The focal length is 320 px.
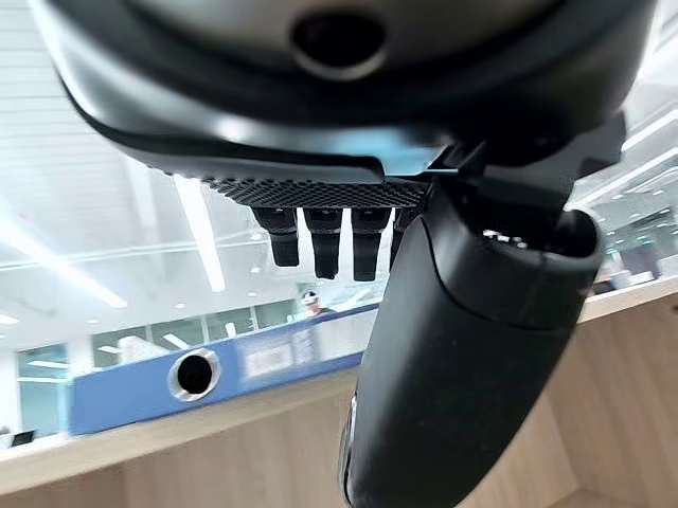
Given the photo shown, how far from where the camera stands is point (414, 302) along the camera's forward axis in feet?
0.202

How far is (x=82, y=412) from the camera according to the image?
195mm

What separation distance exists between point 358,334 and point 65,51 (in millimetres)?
186

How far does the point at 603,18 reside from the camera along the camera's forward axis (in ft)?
0.123

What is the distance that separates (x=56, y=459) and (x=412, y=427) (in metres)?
0.223

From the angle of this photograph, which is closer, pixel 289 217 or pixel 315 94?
pixel 315 94

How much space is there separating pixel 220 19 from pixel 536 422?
717 millimetres

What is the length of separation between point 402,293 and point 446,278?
0.044 feet

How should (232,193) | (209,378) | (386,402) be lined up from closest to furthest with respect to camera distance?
(386,402)
(232,193)
(209,378)

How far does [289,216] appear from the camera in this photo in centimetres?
13.6

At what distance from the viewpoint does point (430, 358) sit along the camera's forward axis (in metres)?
0.061

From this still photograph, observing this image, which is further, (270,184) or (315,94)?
(270,184)

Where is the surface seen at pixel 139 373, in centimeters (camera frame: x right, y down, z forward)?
(-13.7, 6.9, 20.7)

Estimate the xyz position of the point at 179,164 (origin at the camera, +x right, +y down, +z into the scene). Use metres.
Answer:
(-0.033, -0.019, 0.061)

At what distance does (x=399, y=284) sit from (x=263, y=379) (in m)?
0.165

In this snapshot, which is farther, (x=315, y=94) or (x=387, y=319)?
(x=387, y=319)

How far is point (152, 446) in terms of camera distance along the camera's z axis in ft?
0.616

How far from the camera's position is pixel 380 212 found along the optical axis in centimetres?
12.6

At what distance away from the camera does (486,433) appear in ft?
0.213

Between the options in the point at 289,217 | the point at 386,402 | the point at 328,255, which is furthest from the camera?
the point at 328,255

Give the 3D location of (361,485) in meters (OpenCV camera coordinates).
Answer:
(0.002, 0.055, 0.080)

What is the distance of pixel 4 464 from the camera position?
0.173 m
